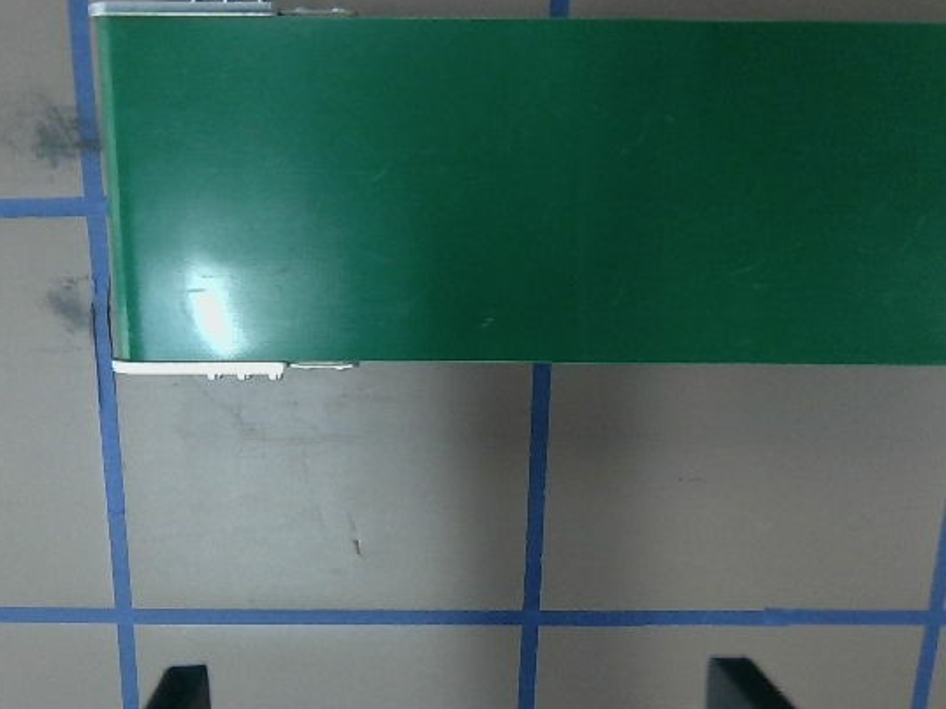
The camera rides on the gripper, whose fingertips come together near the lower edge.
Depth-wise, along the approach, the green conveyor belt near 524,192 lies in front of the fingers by 0.22 meters.
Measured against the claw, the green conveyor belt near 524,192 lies right.
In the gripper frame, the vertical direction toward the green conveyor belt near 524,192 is up.
